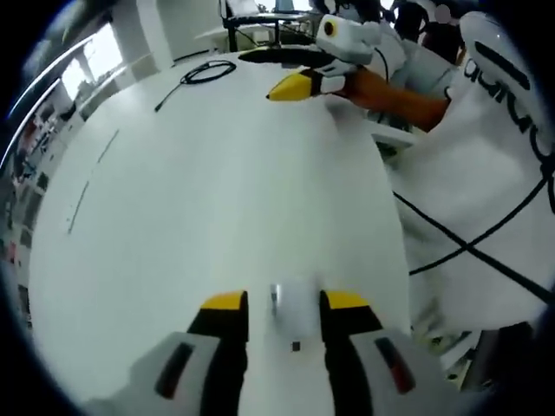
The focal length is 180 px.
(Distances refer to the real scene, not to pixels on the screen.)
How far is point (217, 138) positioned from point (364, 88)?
0.233m

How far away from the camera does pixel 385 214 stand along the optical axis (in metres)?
0.187

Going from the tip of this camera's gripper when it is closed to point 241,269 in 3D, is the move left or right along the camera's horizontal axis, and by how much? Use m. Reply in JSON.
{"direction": "left", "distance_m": 0.036}

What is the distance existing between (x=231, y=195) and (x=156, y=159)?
0.164 meters

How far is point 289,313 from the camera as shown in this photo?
0.370 feet

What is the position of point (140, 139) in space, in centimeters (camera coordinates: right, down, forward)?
(-28.9, -13.8, 27.0)

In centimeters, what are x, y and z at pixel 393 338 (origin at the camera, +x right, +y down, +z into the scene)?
(4.6, 5.4, 5.0)

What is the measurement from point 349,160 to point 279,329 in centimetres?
21.1

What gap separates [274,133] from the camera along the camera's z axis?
0.248 m

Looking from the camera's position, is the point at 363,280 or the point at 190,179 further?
the point at 190,179

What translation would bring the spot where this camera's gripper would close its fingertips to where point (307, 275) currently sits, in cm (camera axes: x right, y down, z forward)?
(2.6, 1.2, 3.6)

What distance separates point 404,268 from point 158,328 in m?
0.273

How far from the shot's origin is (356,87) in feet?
0.677

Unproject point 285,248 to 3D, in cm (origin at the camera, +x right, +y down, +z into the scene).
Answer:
(0.4, 3.9, 17.3)

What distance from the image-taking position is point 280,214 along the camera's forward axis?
0.190 metres

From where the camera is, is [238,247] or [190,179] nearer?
[238,247]

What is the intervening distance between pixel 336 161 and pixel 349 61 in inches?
5.99

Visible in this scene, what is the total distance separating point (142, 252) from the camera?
0.168m

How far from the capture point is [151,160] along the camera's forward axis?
23.7 centimetres

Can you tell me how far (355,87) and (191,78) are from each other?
0.472 m

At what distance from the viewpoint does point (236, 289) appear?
6.09 inches

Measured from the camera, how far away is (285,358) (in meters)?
0.122

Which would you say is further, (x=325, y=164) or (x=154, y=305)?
(x=325, y=164)

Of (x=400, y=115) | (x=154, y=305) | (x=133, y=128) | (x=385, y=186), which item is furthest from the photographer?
(x=133, y=128)

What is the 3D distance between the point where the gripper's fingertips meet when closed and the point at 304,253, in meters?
0.052

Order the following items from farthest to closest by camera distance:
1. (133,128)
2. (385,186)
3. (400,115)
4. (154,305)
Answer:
(133,128), (400,115), (385,186), (154,305)

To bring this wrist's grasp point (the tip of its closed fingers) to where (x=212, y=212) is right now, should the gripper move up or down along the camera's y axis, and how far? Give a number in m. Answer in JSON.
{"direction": "up", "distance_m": 0.045}
